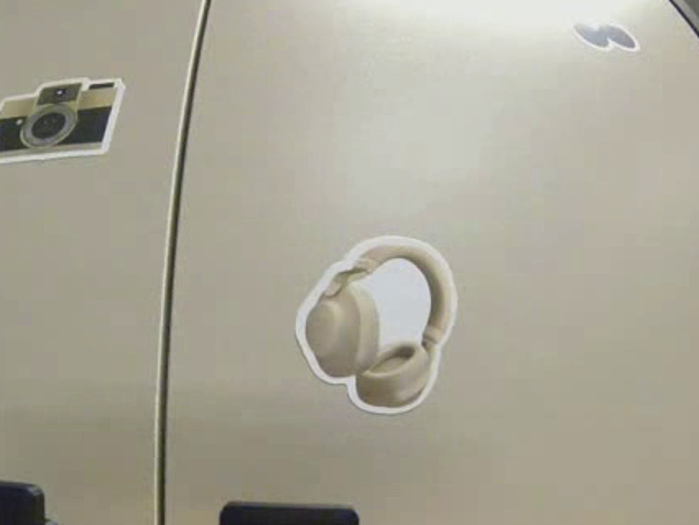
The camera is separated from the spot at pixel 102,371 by 5.3 in.
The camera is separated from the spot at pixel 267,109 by 6.8 in.
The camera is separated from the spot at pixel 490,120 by 7.1 in.
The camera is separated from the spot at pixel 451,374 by 5.7 in.
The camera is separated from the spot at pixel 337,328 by 5.7 in.
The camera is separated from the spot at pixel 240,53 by 7.2 in.
